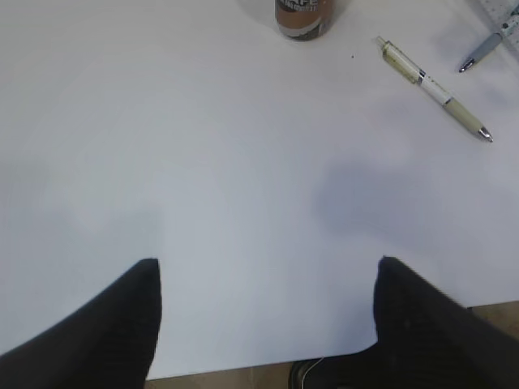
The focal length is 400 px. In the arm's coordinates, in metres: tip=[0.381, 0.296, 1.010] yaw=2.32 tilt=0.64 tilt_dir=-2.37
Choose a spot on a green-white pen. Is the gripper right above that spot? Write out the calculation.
Green-white pen: pixel (392, 53)
Spot straight below the gripper: (266, 289)
Offset right in the picture ≈ 0.122 m
Offset up in the picture ≈ 0.228 m
Picture right, in the arm's axes = (cos(yaw), sin(yaw)) = (cos(2.32), sin(2.32)) = (-0.681, 0.732)
Picture up, in the arm's axes = (-sin(yaw), cos(yaw)) = (-0.732, -0.681)
Move = offset right × picture right + offset up × picture up = 0.122 × (-0.681, 0.732) + 0.228 × (-0.732, -0.681) = (-0.250, -0.066) m
New position = tip + move = (0.381, 0.296) + (-0.250, -0.066) = (0.131, 0.230) m
Distance to move = √((-0.250)² + (-0.066)²) = 0.259 m
Lined up (within 0.02 m)? 0.259 ≥ 0.02, so no
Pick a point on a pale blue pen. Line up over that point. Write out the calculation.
Pale blue pen: pixel (508, 26)
Spot straight below the gripper: (266, 289)
Offset right in the picture ≈ 0.238 m
Offset up in the picture ≈ 0.256 m
Picture right, in the arm's axes = (cos(yaw), sin(yaw)) = (cos(2.32), sin(2.32)) = (-0.681, 0.732)
Picture up, in the arm's axes = (-sin(yaw), cos(yaw)) = (-0.732, -0.681)
Move = offset right × picture right + offset up × picture up = 0.238 × (-0.681, 0.732) + 0.256 × (-0.732, -0.681) = (-0.349, 0.000) m
New position = tip + move = (0.381, 0.296) + (-0.349, 0.000) = (0.032, 0.296) m
Distance to move = √((-0.349)² + 0.000²) = 0.349 m
Lined up already (within 0.02 m)? 0.349 ≥ 0.02, so no
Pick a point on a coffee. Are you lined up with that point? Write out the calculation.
Coffee: pixel (303, 19)
Spot straight below the gripper: (266, 289)
Offset right in the picture ≈ 0.033 m
Offset up in the picture ≈ 0.245 m
Picture right, in the arm's axes = (cos(yaw), sin(yaw)) = (cos(2.32), sin(2.32)) = (-0.681, 0.732)
Picture up, in the arm's axes = (-sin(yaw), cos(yaw)) = (-0.732, -0.681)
Move = offset right × picture right + offset up × picture up = 0.033 × (-0.681, 0.732) + 0.245 × (-0.732, -0.681) = (-0.202, -0.143) m
New position = tip + move = (0.381, 0.296) + (-0.202, -0.143) = (0.179, 0.153) m
Distance to move = √((-0.202)² + (-0.143)²) = 0.247 m
Lined up (within 0.02 m)? 0.247 ≥ 0.02, so no
